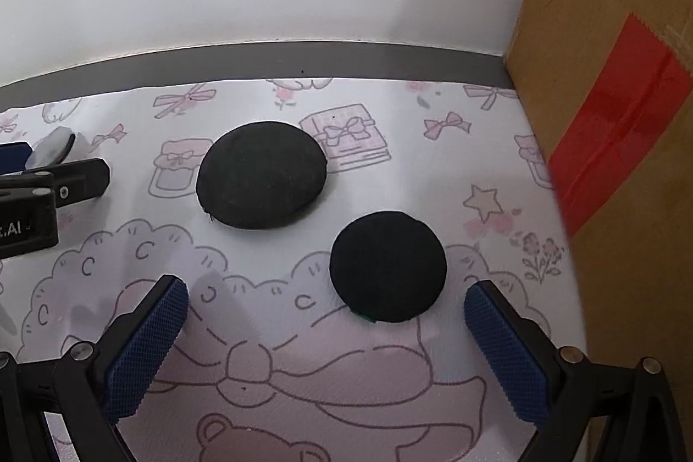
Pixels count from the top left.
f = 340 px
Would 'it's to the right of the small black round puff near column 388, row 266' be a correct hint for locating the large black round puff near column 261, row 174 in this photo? No.
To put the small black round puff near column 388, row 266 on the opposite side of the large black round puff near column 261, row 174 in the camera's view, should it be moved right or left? Left.
